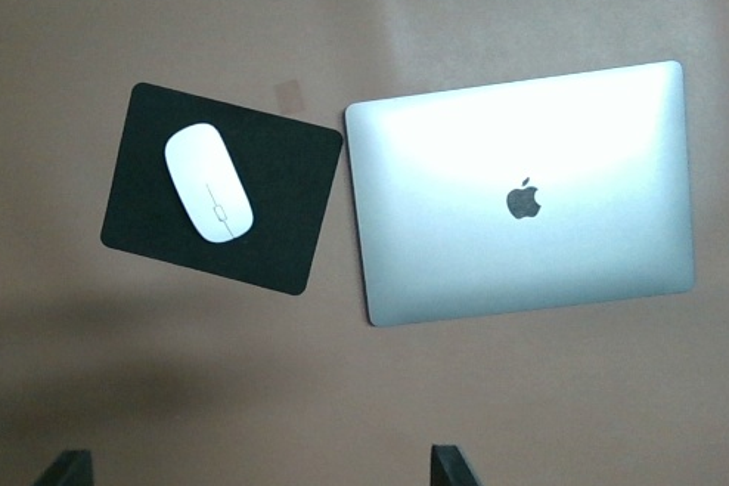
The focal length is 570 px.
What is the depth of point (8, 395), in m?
0.581
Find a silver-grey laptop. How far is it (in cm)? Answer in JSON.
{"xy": [527, 194], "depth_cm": 52.4}
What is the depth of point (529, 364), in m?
0.547
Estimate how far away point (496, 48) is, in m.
0.517
